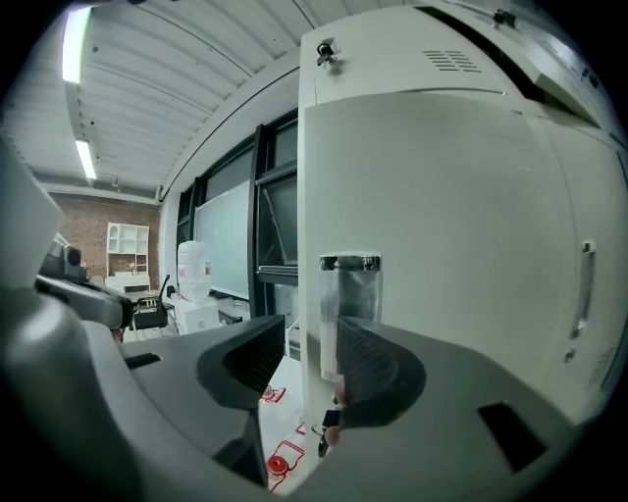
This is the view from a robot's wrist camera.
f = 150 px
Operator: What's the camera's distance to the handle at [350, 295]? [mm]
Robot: 112 mm, roughly.
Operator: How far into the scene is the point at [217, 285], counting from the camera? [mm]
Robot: Somewhere near 1728 mm.
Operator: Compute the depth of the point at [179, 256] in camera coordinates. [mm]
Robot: Roughly 920 mm from the viewpoint.
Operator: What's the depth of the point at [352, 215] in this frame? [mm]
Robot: Somewhere near 137 mm.
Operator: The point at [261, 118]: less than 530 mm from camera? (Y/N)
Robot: N
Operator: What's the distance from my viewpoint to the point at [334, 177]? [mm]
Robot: 142 mm or so.
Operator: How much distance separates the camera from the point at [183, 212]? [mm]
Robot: Looks like 2556 mm.
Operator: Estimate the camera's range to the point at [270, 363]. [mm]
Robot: About 74 mm from the camera.
